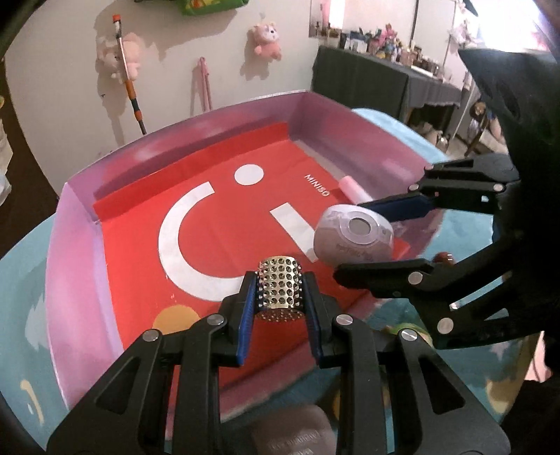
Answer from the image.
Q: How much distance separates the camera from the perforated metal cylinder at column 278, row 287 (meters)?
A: The camera is 0.103 meters from the perforated metal cylinder at column 278, row 287.
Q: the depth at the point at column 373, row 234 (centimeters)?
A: Around 11.6 centimeters.
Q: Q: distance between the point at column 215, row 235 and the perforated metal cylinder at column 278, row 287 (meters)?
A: roughly 0.101 meters
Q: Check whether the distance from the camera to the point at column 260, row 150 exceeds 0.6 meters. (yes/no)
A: no
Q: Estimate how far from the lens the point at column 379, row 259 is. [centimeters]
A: Depth: 11.3 centimeters.
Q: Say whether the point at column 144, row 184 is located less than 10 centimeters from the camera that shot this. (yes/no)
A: no
